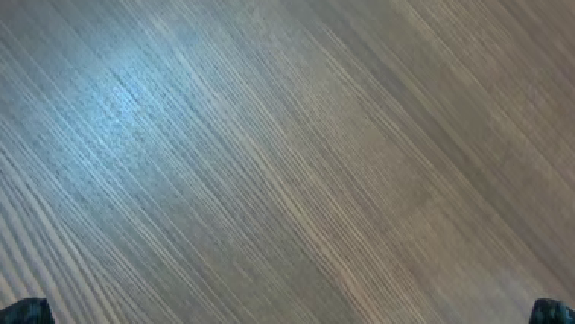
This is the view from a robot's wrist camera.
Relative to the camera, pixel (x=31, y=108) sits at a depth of thirty-three centimetres.
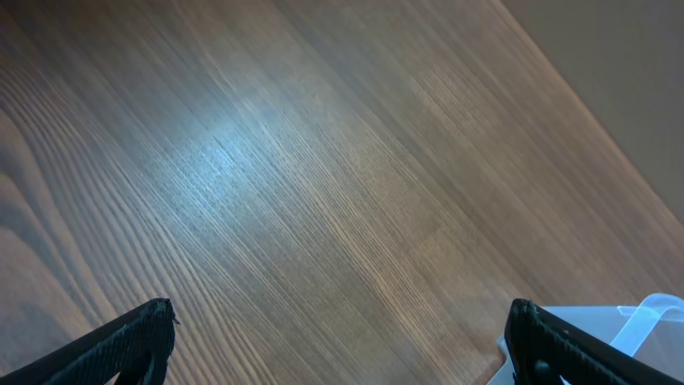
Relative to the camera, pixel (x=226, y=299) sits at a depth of thirty-one centimetres.
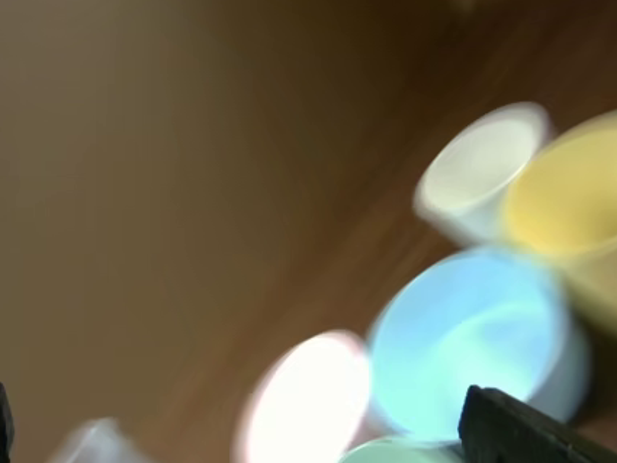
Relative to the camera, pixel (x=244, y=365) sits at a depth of fifty-four centimetres.
